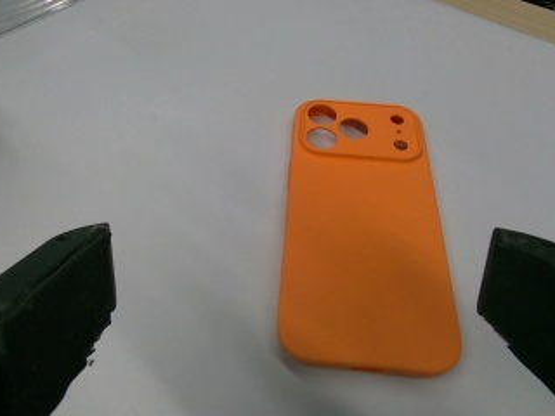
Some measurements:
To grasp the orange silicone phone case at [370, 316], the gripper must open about 7.4 cm.
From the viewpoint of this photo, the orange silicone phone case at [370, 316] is 15.6 cm away.
